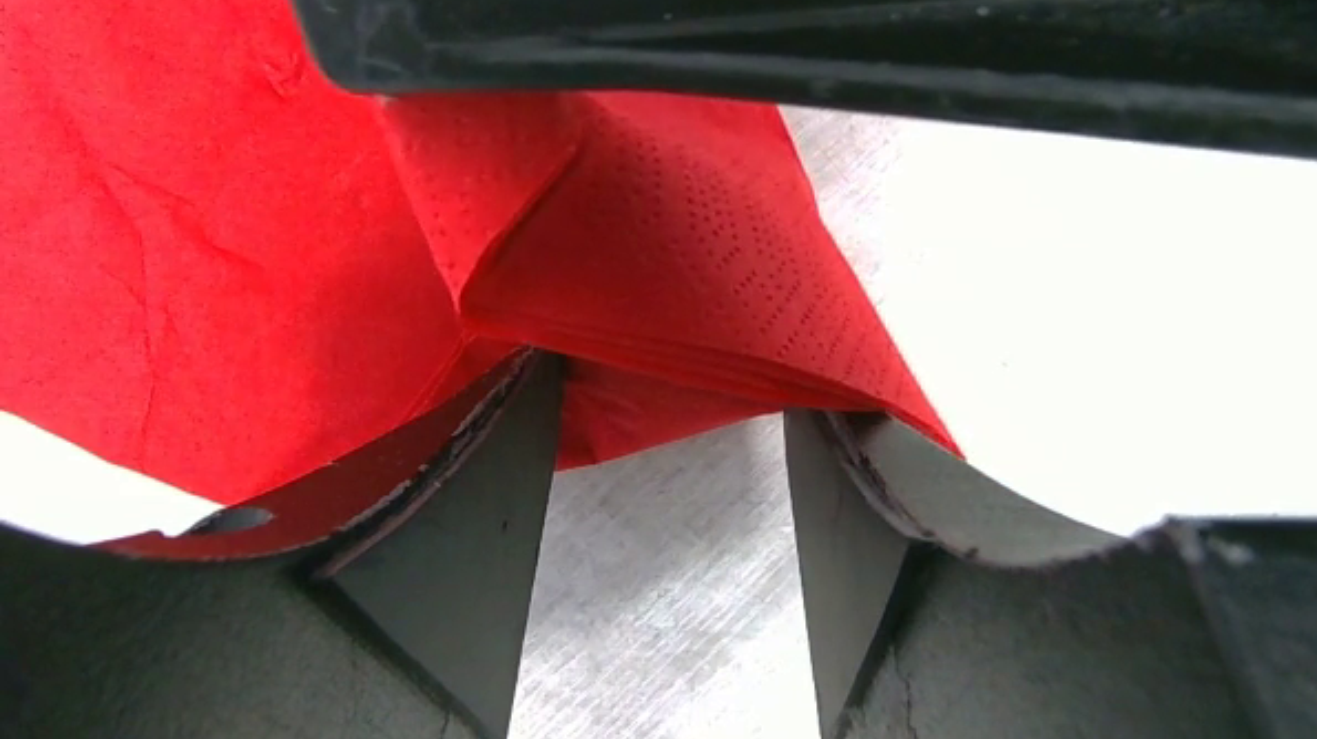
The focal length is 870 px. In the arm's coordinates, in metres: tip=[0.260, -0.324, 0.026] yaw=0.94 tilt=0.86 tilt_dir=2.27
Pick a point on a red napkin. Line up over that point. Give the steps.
Red napkin: at (262, 264)
Where the gripper would land: (674, 357)
Error right in the picture ≈ -0.065 m
Error up in the picture ≈ 0.017 m
Picture right, in the arm's axes = (cos(yaw), sin(yaw)) = (cos(0.94), sin(0.94)) = (0.590, 0.808)
Picture up, in the arm's axes = (-sin(yaw), cos(yaw)) = (-0.808, 0.590)
Move = error right × picture right + error up × picture up = -0.065 × (0.590, 0.808) + 0.017 × (-0.808, 0.590) = (-0.052, -0.042) m
New position = tip + move = (0.260, -0.324) + (-0.052, -0.042) = (0.208, -0.366) m
Distance to move = √((-0.052)² + (-0.042)²) = 0.067 m
Already lined up (within 0.02 m)? 0.067 ≥ 0.02, so no
